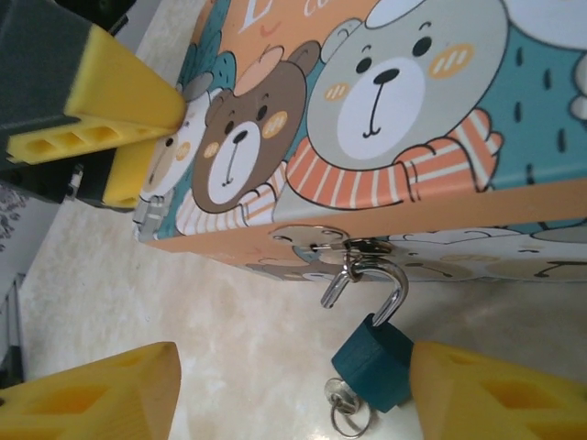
Operator: Find the depth of the spot at x=260, y=135.
(1) 1.7 cm (2) 9.8 cm (3) 3.0 cm (4) 5.5 cm
Robot: 2
Operator: Find the depth of the box seen at x=413, y=137.
(1) 10.7 cm (2) 6.3 cm
Robot: 2
Operator: Find the depth of the spot at x=481, y=379.
(1) 7.0 cm (2) 3.6 cm
Robot: 1
Operator: Find the depth of the spot at x=494, y=392.
(1) 3.3 cm (2) 4.8 cm (3) 7.1 cm
Robot: 3
Operator: Find the depth of the spot at x=282, y=382.
(1) 7.2 cm (2) 15.7 cm
Robot: 2
Operator: Find the depth of the spot at x=251, y=411.
(1) 4.0 cm (2) 16.3 cm (3) 10.2 cm (4) 6.4 cm
Robot: 2
